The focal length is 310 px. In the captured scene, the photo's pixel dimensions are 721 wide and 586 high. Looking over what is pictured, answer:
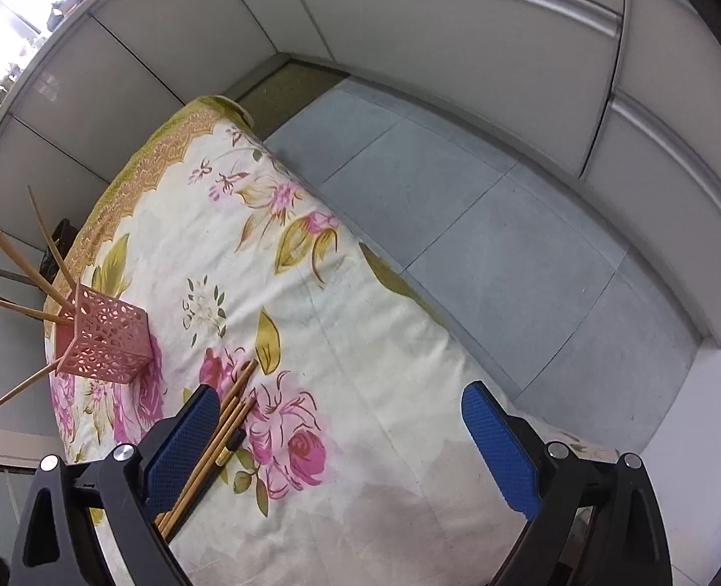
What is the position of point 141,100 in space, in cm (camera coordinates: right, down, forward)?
(-73.4, -67.5, 69.4)

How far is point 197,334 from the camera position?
259 millimetres

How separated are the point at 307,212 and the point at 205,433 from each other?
20.7 centimetres

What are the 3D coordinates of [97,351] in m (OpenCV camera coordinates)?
(-0.251, 0.054, 0.210)

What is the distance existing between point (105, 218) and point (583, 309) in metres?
0.874

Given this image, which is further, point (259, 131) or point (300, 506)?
point (259, 131)

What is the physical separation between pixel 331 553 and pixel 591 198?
64.0cm

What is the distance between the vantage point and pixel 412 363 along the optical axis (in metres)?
0.191

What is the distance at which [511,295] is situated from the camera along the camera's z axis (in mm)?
488

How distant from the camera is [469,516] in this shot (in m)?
0.145

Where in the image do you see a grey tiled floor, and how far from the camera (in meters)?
(497, 213), 0.539 meters

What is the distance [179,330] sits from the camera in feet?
0.883

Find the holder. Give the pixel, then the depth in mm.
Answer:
(108,343), 218 mm

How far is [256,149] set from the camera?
329 millimetres

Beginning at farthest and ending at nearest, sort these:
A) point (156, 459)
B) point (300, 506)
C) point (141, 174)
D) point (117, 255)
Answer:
point (141, 174), point (117, 255), point (300, 506), point (156, 459)

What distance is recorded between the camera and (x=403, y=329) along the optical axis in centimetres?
20.1

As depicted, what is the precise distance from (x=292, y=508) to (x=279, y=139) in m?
0.890

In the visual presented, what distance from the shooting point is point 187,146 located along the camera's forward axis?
37.6cm

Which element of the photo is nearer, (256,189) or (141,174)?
(256,189)
